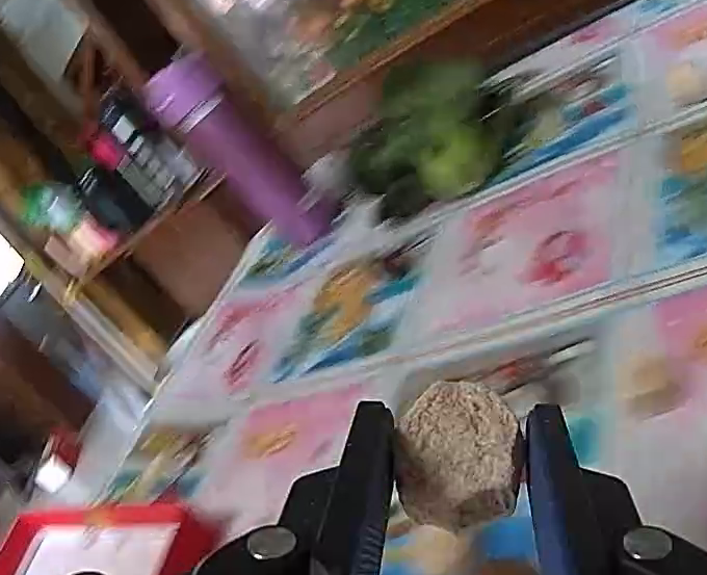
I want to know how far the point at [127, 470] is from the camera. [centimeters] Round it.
50
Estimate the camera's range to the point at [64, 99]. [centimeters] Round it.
222
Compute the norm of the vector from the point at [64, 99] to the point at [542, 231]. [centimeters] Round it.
234
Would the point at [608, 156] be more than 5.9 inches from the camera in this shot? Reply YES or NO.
YES.
